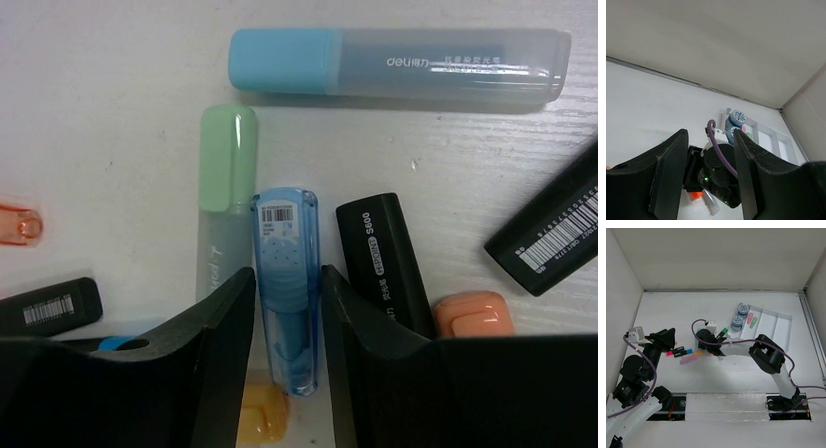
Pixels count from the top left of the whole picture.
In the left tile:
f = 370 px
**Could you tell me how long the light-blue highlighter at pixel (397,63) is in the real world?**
Around 0.116 meters.

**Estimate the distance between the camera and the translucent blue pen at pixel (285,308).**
Around 0.140 meters.

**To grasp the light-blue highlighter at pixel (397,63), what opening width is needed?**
Around 0.024 meters.

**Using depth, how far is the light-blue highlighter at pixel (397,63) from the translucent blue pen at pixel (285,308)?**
Around 0.096 meters.

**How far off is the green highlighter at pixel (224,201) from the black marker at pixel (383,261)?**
Around 0.066 meters.

